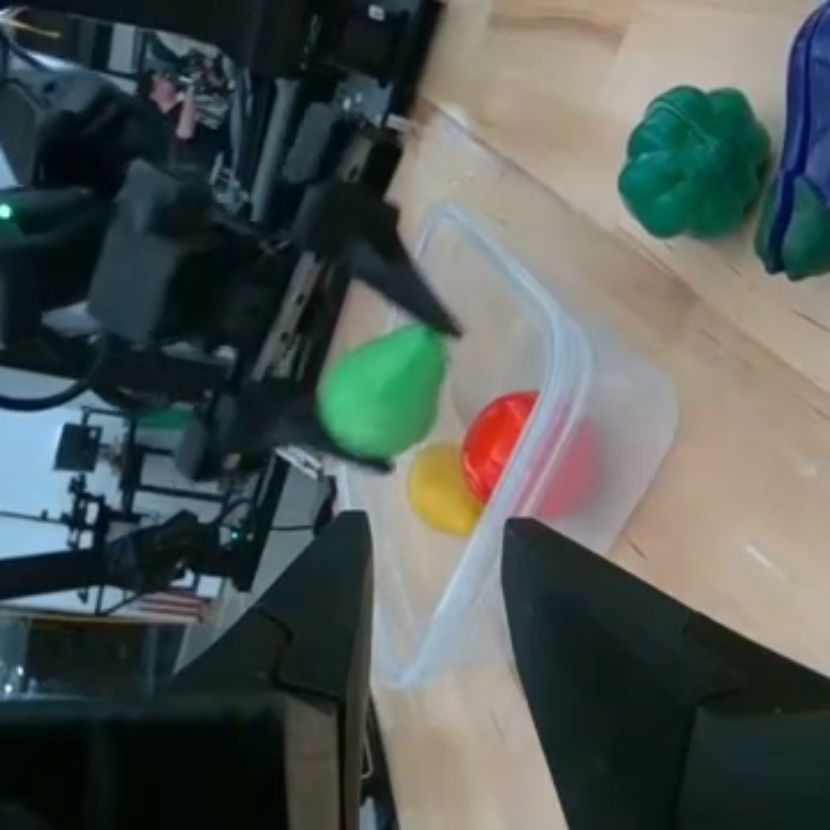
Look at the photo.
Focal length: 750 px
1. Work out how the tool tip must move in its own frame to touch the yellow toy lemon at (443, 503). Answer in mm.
Right by 34 millimetres, down by 113 millimetres and forward by 237 millimetres
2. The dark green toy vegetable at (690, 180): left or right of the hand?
Right
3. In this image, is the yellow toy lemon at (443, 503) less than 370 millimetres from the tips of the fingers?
Yep
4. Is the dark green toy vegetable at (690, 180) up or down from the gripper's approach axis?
Up
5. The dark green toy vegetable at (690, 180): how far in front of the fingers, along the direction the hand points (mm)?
157 millimetres
